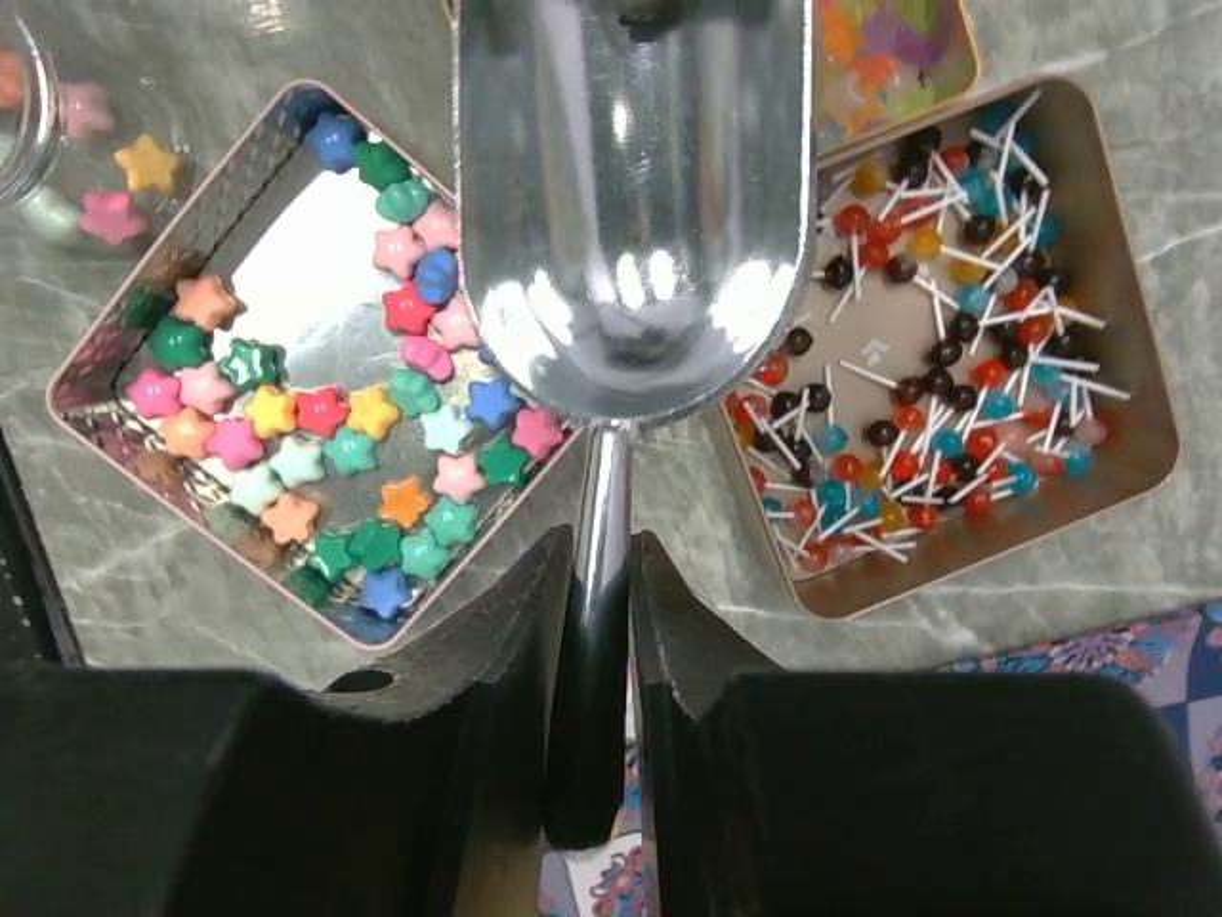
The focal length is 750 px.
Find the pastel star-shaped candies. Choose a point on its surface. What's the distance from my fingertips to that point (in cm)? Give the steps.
Where the fingertips would meet: at (599, 549), depth ≈ 14.9 cm
Pastel star-shaped candies: at (289, 409), depth ≈ 33.2 cm
Forward = object depth - fingertip depth = 33.2 - 14.9 = 18.3 cm
Right of the fingertips ≈ -14.4 cm
Down from the fingertips ≈ -3.9 cm
Total distance = √(forward² + right² + down²) = √(18.3² + (-14.4)² + (-3.9)²) = 23.6 cm
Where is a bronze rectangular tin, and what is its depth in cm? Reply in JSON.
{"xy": [308, 258], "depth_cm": 33.5}
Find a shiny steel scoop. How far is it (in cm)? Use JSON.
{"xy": [631, 191], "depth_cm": 12.1}
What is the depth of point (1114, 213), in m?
0.31
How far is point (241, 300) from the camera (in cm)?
33.5
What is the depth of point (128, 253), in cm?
32.1
